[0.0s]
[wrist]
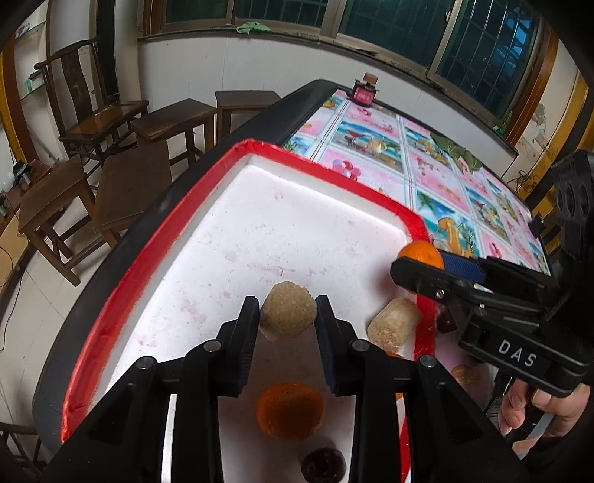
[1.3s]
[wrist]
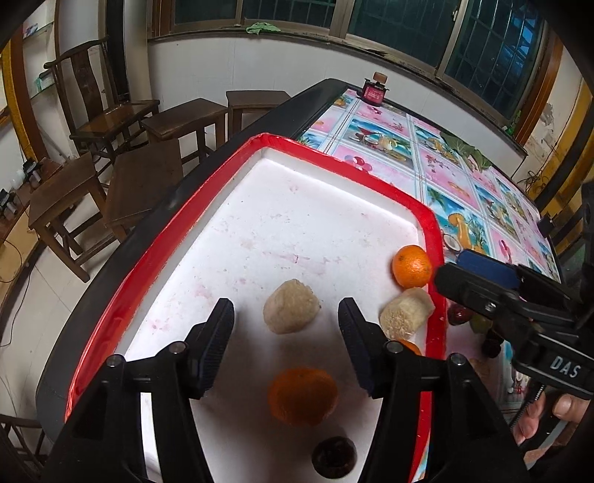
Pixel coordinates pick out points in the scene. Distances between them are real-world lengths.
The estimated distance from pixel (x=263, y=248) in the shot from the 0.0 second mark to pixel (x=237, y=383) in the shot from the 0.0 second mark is 4.7 inches.
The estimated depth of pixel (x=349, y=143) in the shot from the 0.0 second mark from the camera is 12.9 inches.
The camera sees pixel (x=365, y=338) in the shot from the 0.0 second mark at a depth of 5.9 inches.
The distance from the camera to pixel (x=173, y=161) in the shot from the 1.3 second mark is 25.8 inches.
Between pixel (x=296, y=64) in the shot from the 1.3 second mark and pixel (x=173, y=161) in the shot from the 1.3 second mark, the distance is 37.8 inches.
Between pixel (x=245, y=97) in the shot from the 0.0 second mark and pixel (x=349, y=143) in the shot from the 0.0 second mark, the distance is 41.6 inches.
